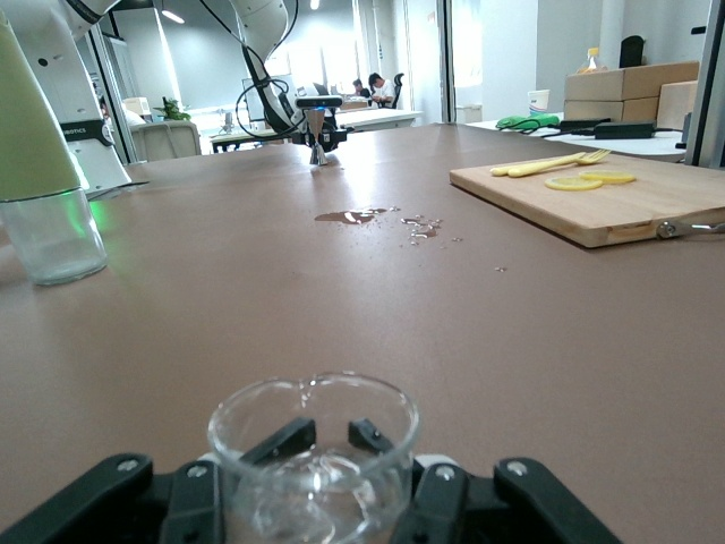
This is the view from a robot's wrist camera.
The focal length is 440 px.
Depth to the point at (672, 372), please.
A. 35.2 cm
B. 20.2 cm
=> B
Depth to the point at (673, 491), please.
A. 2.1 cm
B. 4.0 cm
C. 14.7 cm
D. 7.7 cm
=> C
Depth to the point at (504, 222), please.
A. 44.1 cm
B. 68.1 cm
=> A
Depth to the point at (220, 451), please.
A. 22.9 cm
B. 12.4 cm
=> B
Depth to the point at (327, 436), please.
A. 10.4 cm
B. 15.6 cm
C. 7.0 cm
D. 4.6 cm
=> B
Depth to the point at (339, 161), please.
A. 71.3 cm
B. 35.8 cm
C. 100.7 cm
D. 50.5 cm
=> C
